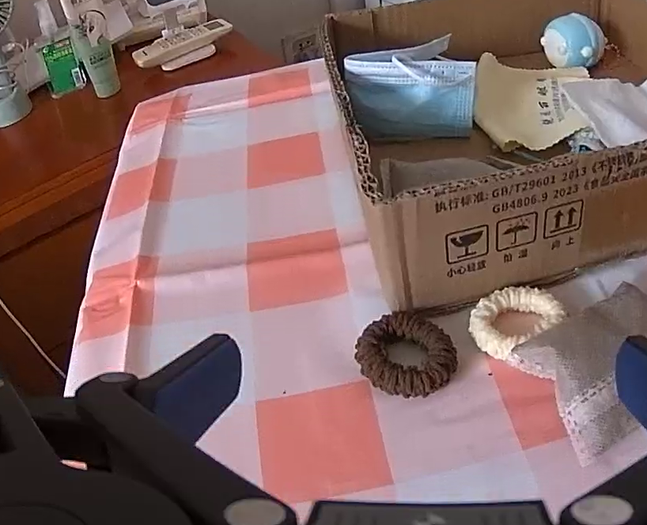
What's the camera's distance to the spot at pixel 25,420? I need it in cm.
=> 8.4 cm
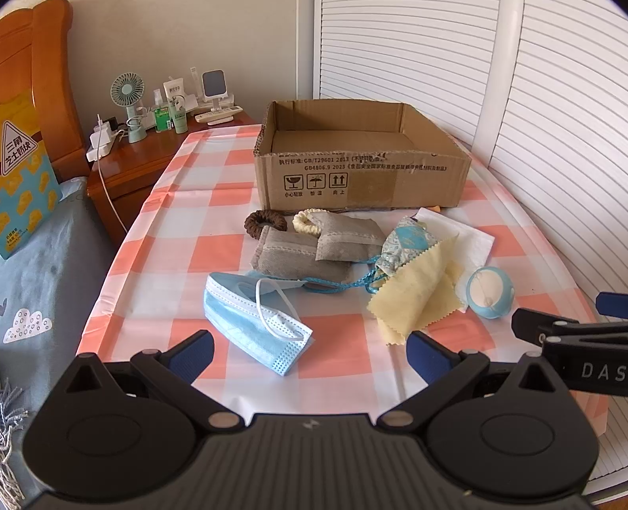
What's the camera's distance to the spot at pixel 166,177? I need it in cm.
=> 42.5 cm
